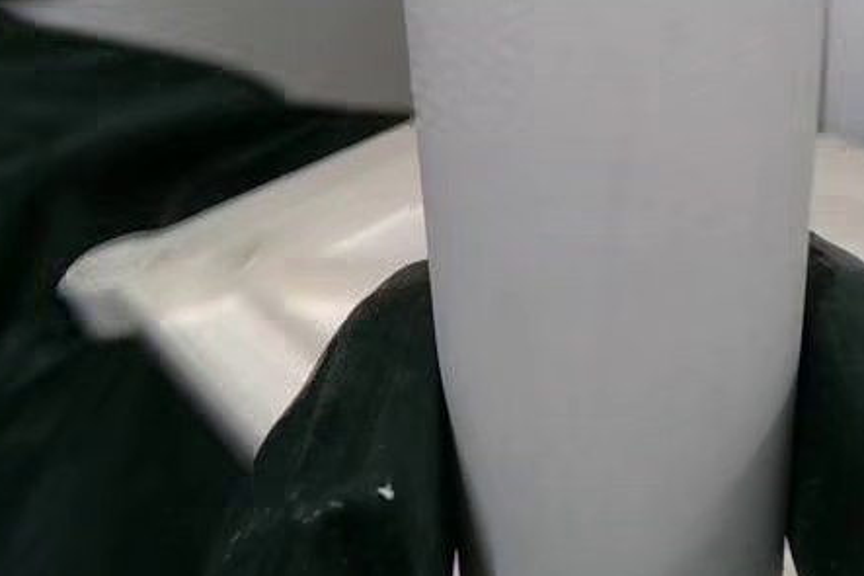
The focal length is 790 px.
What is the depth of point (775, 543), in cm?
7.4
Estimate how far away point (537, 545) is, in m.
0.068
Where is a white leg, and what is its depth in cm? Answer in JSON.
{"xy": [607, 188], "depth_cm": 5.9}
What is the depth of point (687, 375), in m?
0.062
